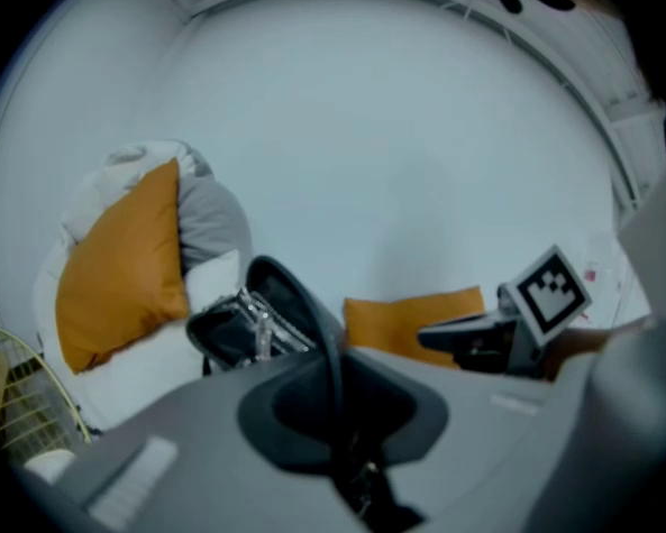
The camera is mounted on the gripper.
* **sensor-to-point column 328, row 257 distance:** 574 mm.
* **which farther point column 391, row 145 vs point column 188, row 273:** Point column 391, row 145.
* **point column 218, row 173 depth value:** 555 mm.
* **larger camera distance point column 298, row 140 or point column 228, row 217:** Point column 298, row 140.
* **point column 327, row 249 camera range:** 570 mm.
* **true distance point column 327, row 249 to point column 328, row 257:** 27 mm.
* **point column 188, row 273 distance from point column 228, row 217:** 132 mm.
